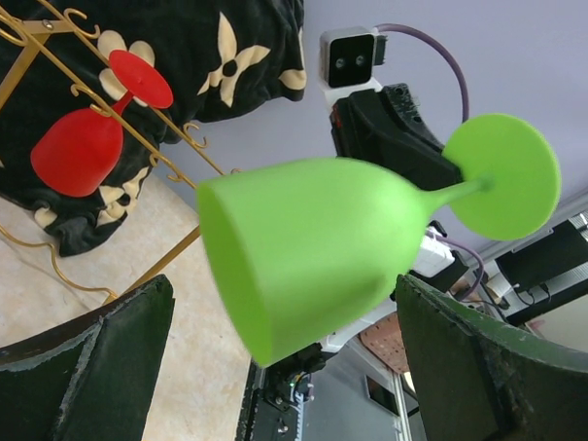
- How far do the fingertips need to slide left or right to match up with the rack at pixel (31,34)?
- 20.8cm to the left, approximately.
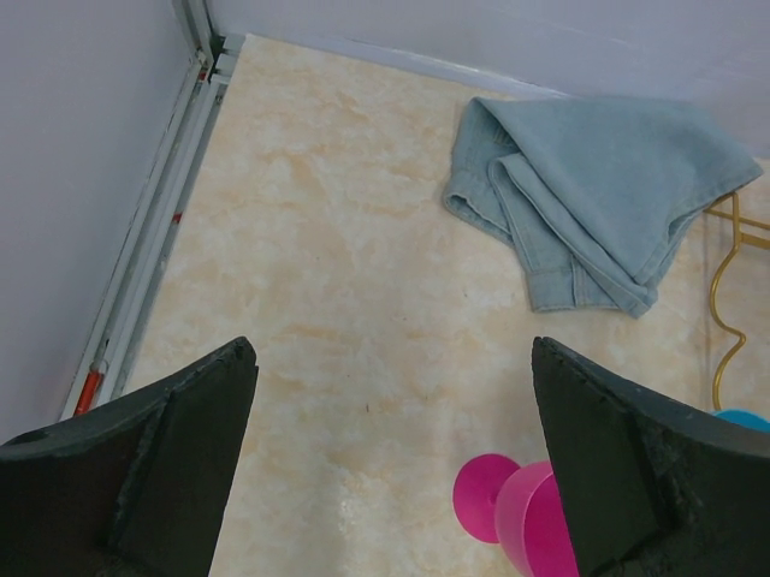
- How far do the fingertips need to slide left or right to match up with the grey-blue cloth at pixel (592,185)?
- 21.0cm to the right, approximately.
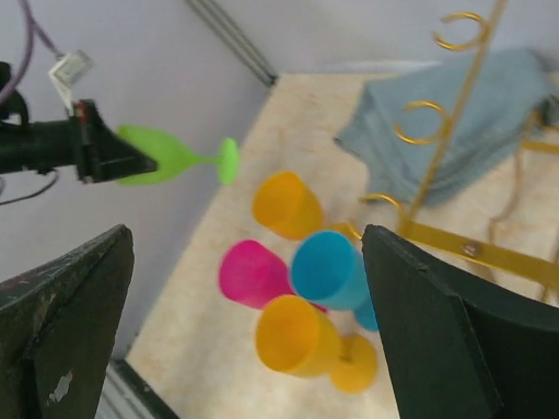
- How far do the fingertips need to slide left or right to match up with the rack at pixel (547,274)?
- 14.2cm to the right, approximately.
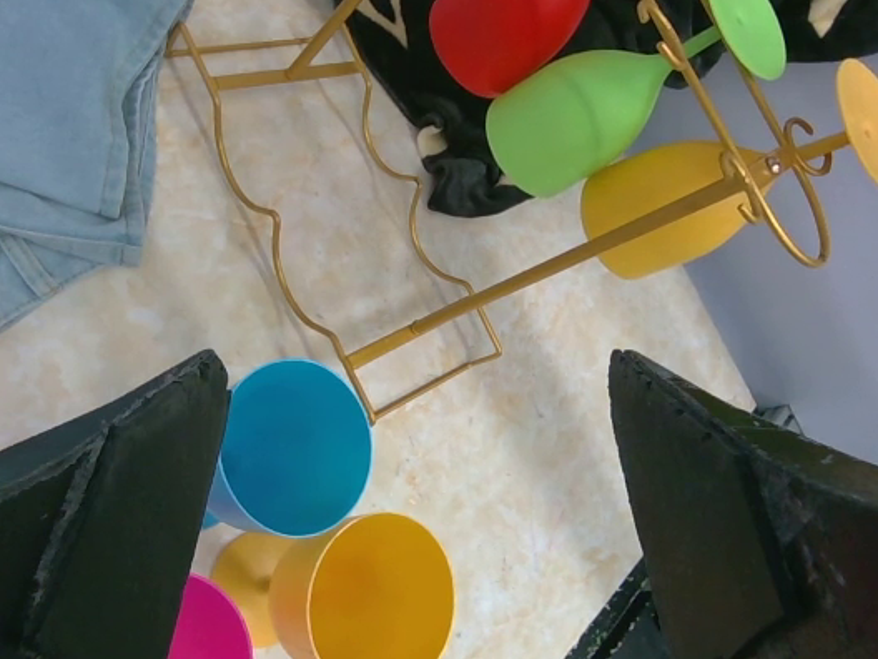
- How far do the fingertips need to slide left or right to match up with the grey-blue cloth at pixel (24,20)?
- 26.7cm to the left, approximately.
